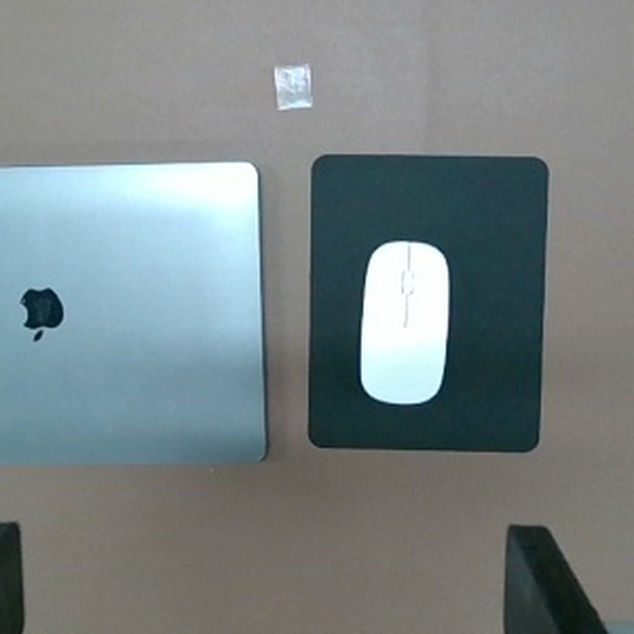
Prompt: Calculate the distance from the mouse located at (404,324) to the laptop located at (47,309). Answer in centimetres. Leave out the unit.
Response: 25.2

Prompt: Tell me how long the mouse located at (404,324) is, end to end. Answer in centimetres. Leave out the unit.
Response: 11.5

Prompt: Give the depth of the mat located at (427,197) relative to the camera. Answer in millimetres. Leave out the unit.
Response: 569

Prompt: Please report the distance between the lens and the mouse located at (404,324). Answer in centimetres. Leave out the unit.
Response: 57.6

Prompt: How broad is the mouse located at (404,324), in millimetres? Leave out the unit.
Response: 59

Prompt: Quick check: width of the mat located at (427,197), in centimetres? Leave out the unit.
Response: 16.2

